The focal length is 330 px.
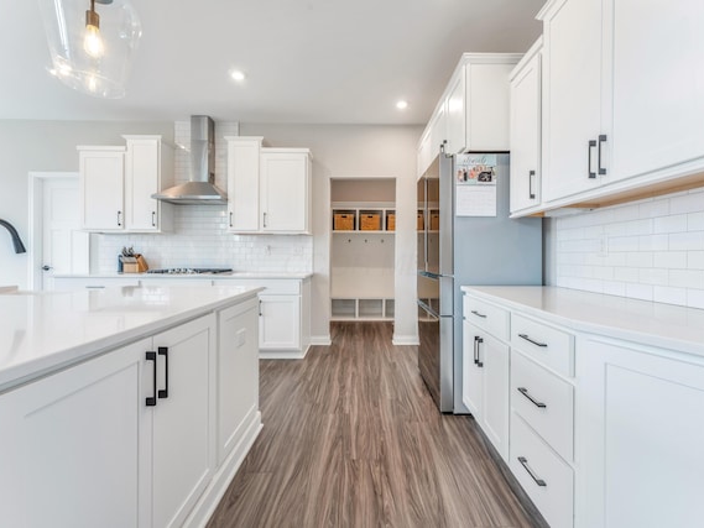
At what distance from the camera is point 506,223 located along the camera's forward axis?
85.6 inches

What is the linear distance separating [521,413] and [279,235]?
3.38 metres

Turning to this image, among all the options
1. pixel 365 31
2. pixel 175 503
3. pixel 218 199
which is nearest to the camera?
pixel 175 503

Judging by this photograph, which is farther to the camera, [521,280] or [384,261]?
[384,261]

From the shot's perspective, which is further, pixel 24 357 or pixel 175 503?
pixel 175 503

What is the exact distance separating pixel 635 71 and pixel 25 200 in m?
6.01

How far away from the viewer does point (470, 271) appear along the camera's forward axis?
2181 millimetres

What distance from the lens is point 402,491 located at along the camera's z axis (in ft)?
5.05

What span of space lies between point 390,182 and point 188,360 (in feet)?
15.5

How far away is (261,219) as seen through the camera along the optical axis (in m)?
3.88

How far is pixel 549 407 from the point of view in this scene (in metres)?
1.22

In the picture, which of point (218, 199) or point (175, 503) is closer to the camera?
point (175, 503)

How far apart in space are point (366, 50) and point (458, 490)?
3.09 meters

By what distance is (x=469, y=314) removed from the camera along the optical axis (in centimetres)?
207

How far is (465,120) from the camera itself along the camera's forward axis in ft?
7.13

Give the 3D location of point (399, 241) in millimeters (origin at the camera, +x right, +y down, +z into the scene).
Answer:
(601, -282, 4142)

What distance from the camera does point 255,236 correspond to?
4231 mm

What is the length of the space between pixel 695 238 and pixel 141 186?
468 cm

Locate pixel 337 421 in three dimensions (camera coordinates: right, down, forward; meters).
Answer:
(-0.10, 1.05, 2.21)

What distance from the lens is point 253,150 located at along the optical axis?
384cm

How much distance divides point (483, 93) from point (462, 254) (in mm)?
1080

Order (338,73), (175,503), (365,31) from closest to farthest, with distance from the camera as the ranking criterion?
(175,503) → (365,31) → (338,73)

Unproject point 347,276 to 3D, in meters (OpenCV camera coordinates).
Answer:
(-0.07, 0.21, 5.57)
